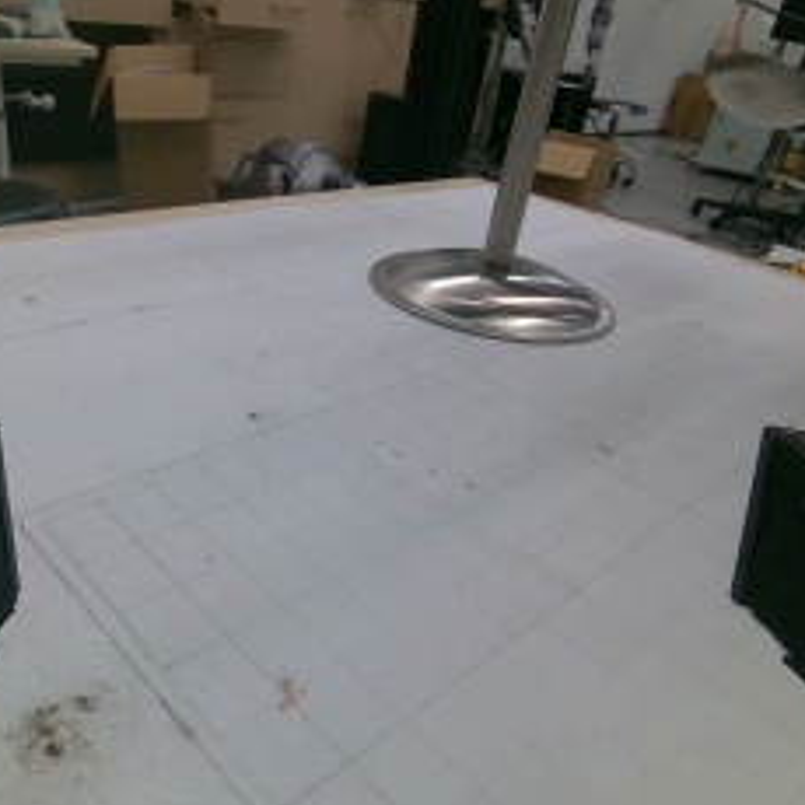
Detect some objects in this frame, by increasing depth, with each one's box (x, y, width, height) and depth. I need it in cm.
cardboard box: [91, 7, 123, 203]; 217.1 cm
cardboard box: [214, 24, 76, 74]; 281.0 cm
cardboard box: [210, 98, 84, 77]; 289.9 cm

